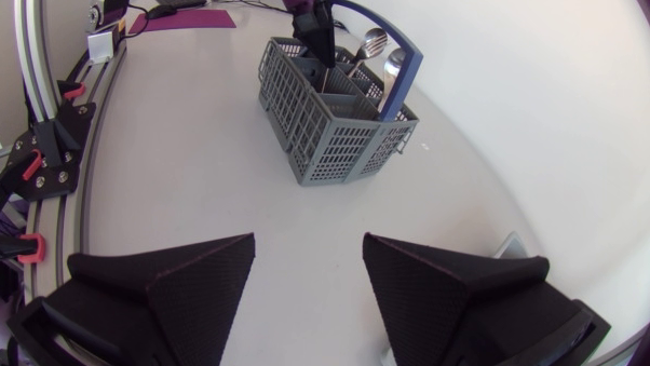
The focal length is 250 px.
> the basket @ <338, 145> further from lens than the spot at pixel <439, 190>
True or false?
false
